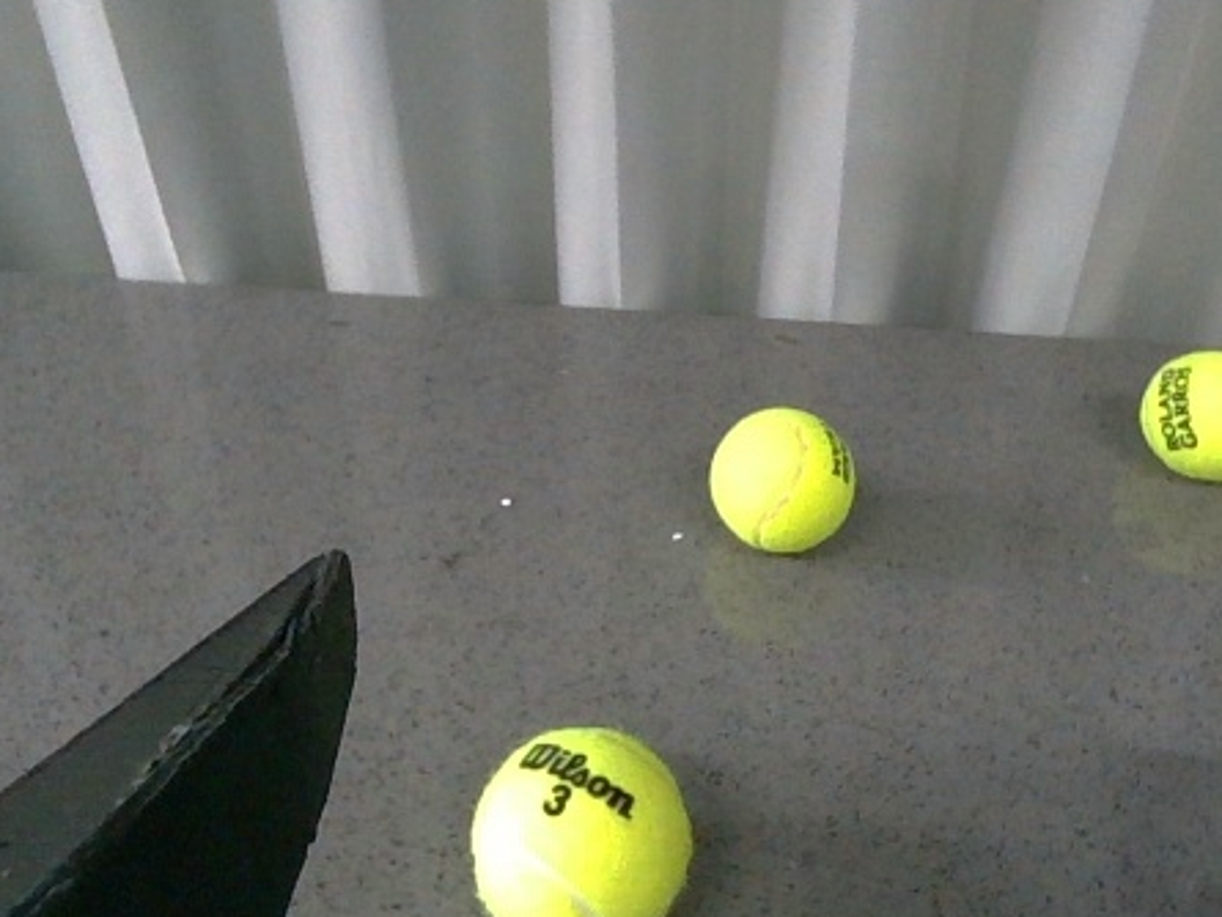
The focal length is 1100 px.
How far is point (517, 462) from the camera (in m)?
0.576
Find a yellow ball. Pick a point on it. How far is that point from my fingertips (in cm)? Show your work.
Where the fingertips would meet: at (789, 601), depth ≈ 10.2 cm
Yellow ball: at (580, 841), depth ≈ 32.4 cm
Ahead = object depth - fingertip depth = 32.4 - 10.2 = 22.2 cm
Right of the fingertips ≈ -4.2 cm
Down from the fingertips ≈ 11.9 cm
Straight-line distance = sqrt(ahead^2 + right^2 + down^2) = sqrt(22.2^2 + (-4.2)^2 + 11.9^2) = 25.5 cm
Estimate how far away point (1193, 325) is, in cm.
73.6
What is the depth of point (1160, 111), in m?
0.642
